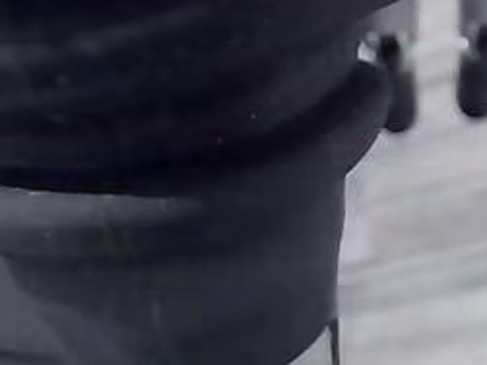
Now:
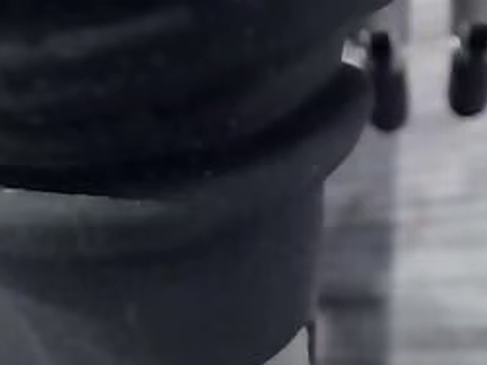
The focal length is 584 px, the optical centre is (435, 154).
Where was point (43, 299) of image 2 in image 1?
on the gripper
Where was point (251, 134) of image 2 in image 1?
on the gripper
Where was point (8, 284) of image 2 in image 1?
on the gripper
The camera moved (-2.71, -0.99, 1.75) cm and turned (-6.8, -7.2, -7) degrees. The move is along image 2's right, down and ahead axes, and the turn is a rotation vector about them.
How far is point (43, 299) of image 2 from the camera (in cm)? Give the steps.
Same point in image 1: it moves with the camera, so can't triangulate
Estimated depth: about 6.0 cm
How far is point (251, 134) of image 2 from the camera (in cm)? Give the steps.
Same point in image 1: it moves with the camera, so can't triangulate
Estimated depth: about 6.0 cm
